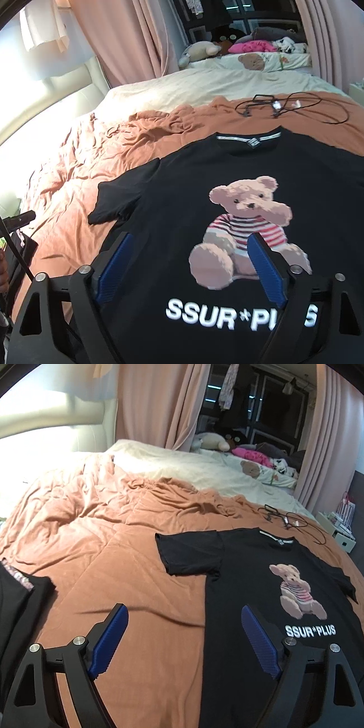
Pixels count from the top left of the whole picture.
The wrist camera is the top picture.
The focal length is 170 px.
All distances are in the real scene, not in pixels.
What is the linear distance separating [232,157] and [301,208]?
0.703 ft

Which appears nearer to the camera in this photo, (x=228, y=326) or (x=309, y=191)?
(x=228, y=326)

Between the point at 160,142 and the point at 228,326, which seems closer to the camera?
the point at 228,326

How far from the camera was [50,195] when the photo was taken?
64.7cm

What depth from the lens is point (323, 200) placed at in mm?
250

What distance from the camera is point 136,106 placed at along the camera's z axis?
2.988 feet

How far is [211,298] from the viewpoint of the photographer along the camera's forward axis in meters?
0.206

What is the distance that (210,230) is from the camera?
0.296 m

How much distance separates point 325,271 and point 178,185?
13.43 inches

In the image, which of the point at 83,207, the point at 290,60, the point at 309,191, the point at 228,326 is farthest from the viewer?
the point at 290,60

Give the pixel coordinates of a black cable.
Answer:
(290,106)

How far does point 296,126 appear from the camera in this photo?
408 mm

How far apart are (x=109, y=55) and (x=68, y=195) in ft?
4.785

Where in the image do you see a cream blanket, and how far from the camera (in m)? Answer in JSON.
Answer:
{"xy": [206, 84], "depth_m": 0.829}

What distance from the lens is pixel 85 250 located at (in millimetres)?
359

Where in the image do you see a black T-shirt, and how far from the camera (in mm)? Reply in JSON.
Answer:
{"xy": [318, 182], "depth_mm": 280}

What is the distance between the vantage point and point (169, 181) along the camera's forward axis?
437mm

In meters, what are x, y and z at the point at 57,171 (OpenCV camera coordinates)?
(-0.578, -0.055, 0.694)

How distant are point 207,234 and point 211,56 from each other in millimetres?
1473

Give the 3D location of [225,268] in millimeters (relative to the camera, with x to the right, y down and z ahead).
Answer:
(62, 125, 235)
